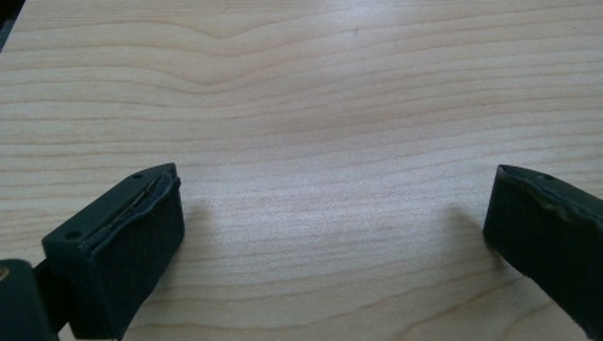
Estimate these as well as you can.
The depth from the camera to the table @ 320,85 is 15.3 cm.
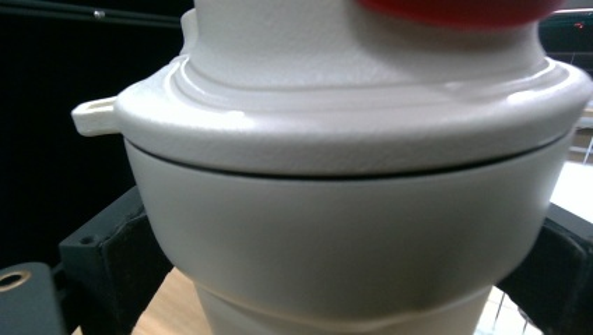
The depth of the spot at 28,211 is 85.6 cm.
